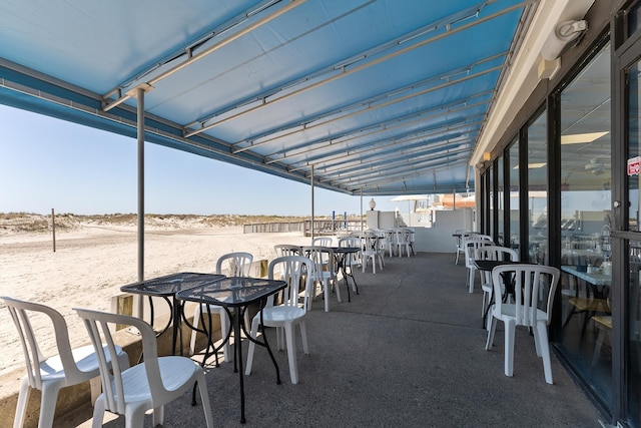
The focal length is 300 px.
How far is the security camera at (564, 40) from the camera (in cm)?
210.4
